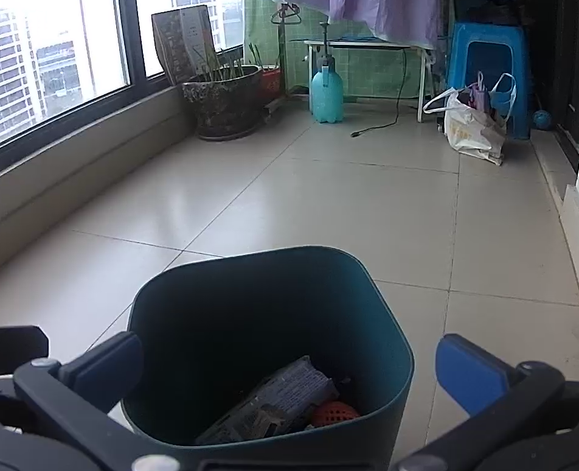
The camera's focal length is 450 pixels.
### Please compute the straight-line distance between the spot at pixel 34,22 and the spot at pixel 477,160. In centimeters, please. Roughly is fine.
149 cm

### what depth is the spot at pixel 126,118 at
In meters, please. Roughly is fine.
1.46 m

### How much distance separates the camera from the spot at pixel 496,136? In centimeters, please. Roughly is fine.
136 cm

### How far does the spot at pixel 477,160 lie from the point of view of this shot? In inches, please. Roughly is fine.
54 in

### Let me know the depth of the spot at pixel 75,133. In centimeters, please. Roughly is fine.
127 cm

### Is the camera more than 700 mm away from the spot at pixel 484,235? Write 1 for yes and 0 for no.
1

